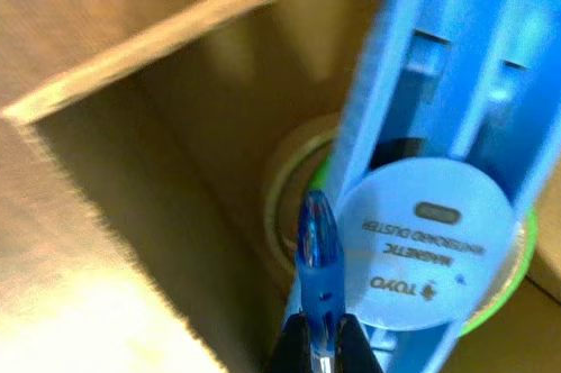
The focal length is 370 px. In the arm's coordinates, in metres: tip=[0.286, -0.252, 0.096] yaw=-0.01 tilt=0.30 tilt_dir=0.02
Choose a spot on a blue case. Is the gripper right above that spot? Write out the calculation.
Blue case: at (479, 67)
Spot straight below the gripper: (323, 332)
Error right in the picture ≈ 0.045 m
Error up in the picture ≈ 0.063 m
Picture right, in the arm's axes = (cos(yaw), sin(yaw)) = (cos(-0.01), sin(-0.01)) = (1.000, -0.010)
Picture up, in the arm's axes = (-sin(yaw), cos(yaw)) = (0.010, 1.000)
Move = error right × picture right + error up × picture up = 0.045 × (1.000, -0.010) + 0.063 × (0.010, 1.000) = (0.046, 0.063) m
Target = tip + move = (0.286, -0.252) + (0.046, 0.063) = (0.332, -0.189) m
Distance to move = √(0.046² + 0.063²) = 0.078 m
Lined up (within 0.02 m)? 0.078 ≥ 0.02, so no
